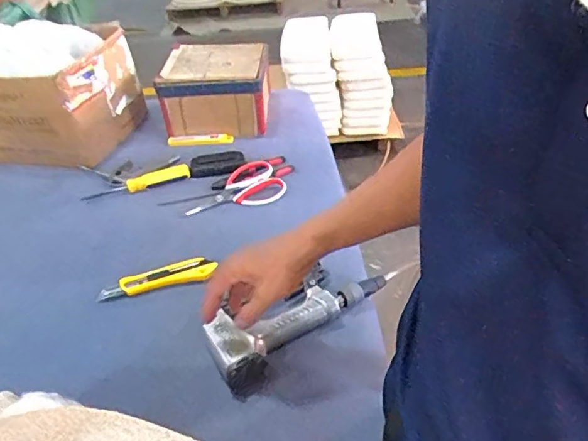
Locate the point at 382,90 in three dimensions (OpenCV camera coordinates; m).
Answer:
(0.383, -0.559, 2.132)

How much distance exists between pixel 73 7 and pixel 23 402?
2213 mm

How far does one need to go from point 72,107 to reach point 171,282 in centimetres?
40.3

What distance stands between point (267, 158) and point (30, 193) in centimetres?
48.7

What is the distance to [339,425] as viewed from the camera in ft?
1.798

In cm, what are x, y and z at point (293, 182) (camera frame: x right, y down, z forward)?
(-0.2, -6.9, 90.0)

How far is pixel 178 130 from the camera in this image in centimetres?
101.7

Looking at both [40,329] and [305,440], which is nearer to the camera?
[305,440]

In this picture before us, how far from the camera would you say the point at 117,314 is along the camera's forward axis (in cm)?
68.8

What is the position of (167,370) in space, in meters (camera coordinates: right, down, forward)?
(-0.159, 0.188, 0.621)

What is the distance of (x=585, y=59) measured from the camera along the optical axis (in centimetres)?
19.3

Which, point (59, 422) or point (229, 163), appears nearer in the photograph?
point (59, 422)

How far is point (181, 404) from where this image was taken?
574mm

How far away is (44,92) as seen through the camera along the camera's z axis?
0.874 meters

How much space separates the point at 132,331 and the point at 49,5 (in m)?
1.879

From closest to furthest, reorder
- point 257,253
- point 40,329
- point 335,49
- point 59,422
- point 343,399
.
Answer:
point 59,422
point 257,253
point 343,399
point 40,329
point 335,49

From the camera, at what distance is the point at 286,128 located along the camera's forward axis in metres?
1.011

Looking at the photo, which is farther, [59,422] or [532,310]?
[59,422]

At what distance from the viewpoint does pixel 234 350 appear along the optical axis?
57.4 centimetres

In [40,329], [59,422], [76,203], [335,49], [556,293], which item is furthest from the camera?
[335,49]

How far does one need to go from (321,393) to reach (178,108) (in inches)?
25.61

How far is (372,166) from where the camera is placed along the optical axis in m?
2.229

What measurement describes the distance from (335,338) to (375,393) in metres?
0.087
